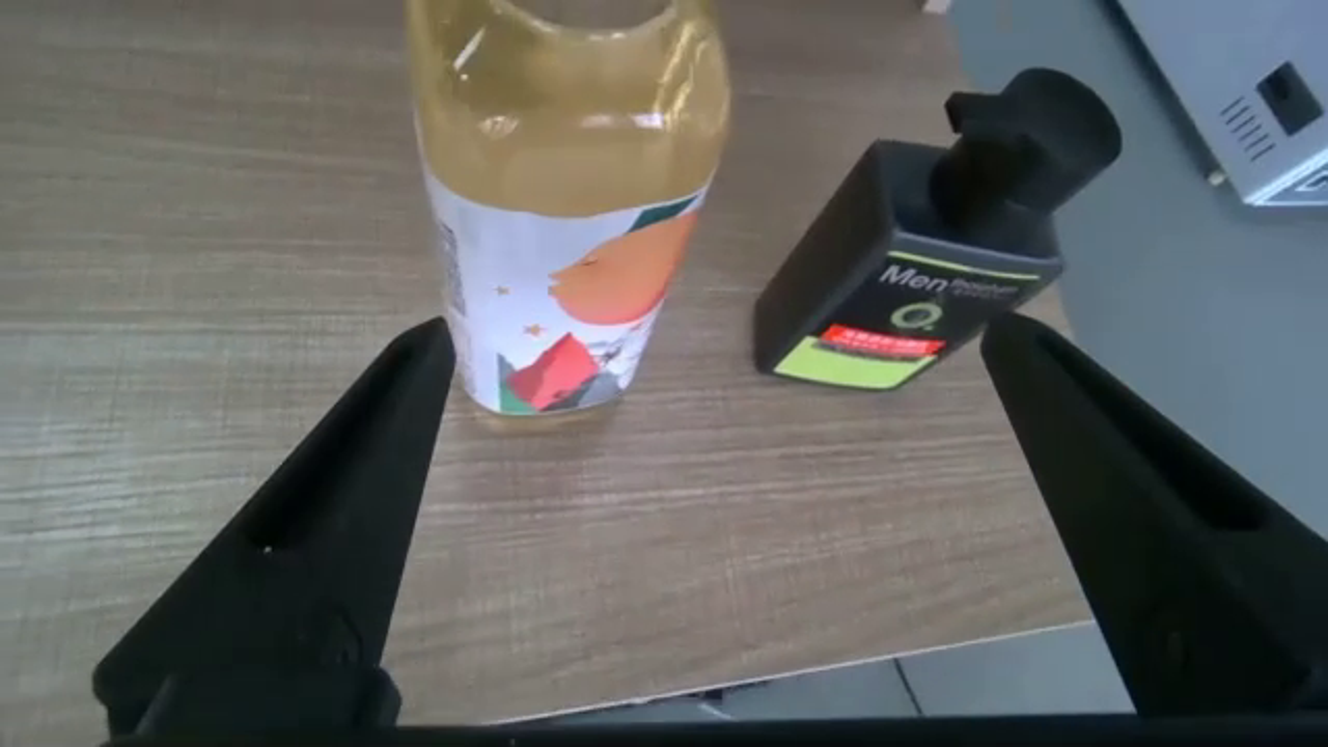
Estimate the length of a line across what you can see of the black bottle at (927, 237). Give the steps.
True size ≈ 14.6 cm
Edges: (753, 360), (1108, 111)
Size in the image = √((1108 − 753)² + (360 − 111)²) = 434 px
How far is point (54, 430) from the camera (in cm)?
20.8
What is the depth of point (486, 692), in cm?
20.9
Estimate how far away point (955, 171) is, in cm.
18.5
